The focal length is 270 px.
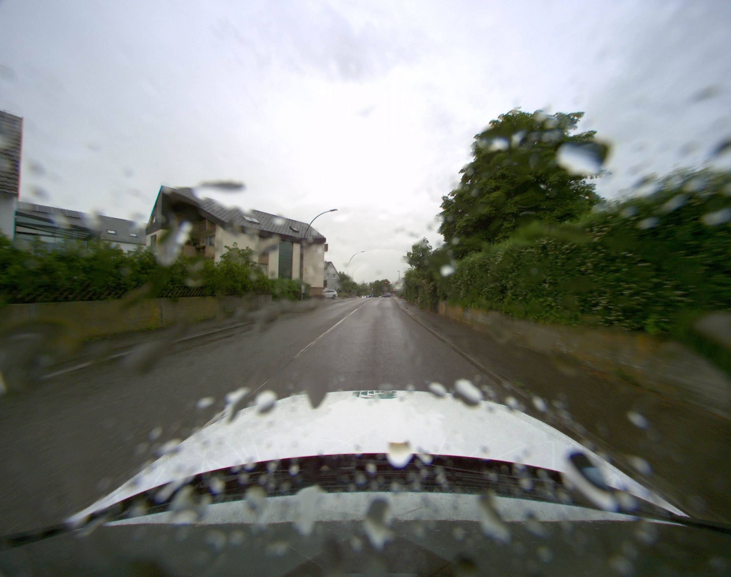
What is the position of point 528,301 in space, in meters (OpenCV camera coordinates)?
(3.84, 0.34, 6.67)

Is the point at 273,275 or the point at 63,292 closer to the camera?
the point at 63,292

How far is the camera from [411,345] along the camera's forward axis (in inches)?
294

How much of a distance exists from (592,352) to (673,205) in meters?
2.59

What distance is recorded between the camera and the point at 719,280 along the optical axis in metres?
2.93

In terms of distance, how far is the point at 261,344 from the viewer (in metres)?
7.65

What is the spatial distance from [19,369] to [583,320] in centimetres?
1054

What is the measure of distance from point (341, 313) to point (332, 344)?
9.99 metres

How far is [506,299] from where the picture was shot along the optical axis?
7.62 meters

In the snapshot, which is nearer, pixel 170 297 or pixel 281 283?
pixel 170 297

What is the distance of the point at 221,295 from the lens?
13478 millimetres

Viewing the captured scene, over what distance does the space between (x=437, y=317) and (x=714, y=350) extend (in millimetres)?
10648

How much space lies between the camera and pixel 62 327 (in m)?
6.69

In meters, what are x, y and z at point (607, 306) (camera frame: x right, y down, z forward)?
(3.89, 0.32, 4.49)

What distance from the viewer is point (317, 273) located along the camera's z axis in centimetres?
3868

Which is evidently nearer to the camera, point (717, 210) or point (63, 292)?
point (717, 210)

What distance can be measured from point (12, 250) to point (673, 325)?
1276cm

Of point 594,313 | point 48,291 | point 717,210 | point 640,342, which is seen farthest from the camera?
point 48,291

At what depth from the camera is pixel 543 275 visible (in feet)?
19.3

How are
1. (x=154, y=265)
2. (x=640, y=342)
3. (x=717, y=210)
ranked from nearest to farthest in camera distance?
(x=717, y=210) → (x=640, y=342) → (x=154, y=265)

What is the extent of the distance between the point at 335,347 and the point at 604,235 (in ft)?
19.9

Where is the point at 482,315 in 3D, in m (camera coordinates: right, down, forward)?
(3.97, 1.02, 9.72)

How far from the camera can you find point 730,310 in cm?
290
